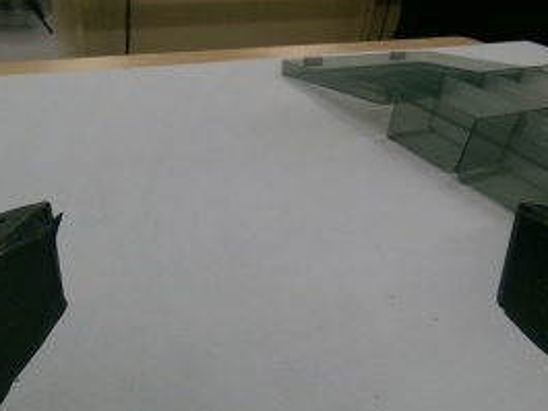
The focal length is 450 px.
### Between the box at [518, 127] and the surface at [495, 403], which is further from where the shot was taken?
the box at [518, 127]

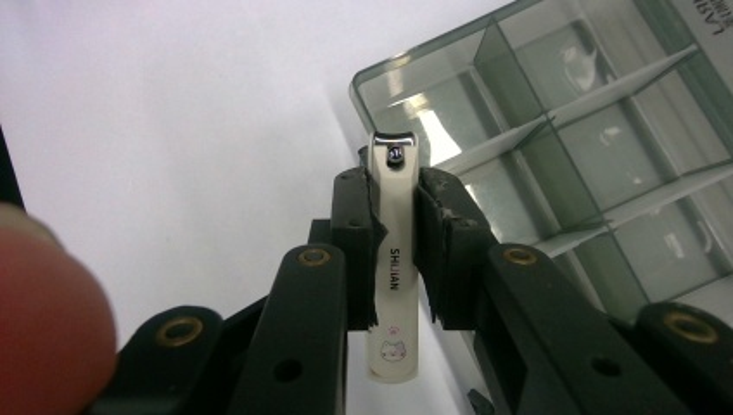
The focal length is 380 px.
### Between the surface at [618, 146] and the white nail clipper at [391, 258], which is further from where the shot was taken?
the surface at [618, 146]

